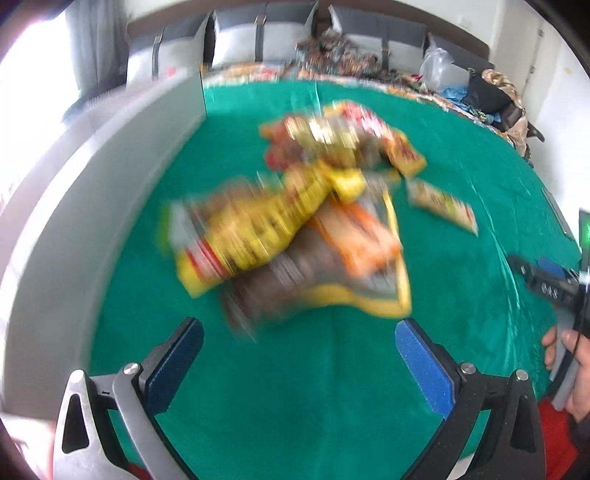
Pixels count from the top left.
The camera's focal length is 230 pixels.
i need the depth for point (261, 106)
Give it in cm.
Roughly 35.8cm from the viewpoint.

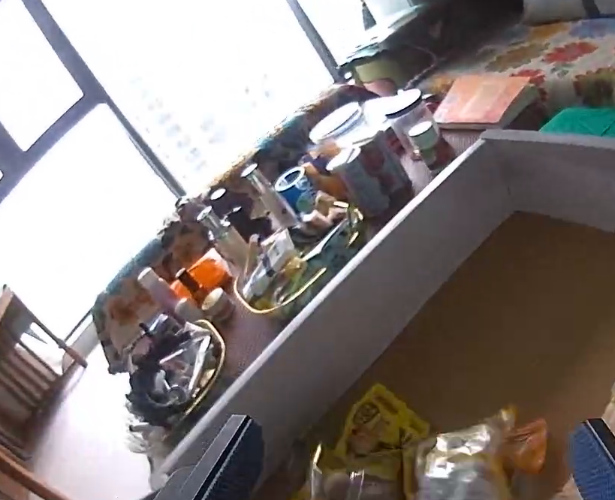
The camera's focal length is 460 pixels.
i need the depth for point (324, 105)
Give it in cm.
Roughly 137.6cm from the viewpoint.

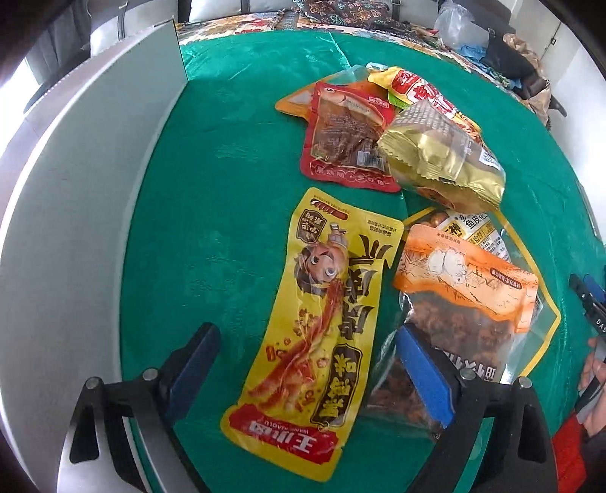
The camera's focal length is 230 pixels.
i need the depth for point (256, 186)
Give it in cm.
Roughly 15.3cm from the viewpoint.

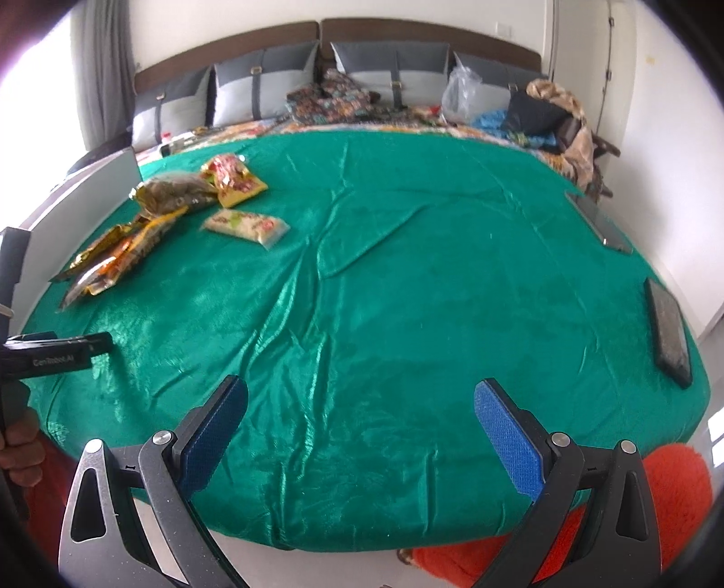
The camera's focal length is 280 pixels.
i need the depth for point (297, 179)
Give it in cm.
Roughly 37.0cm from the viewpoint.

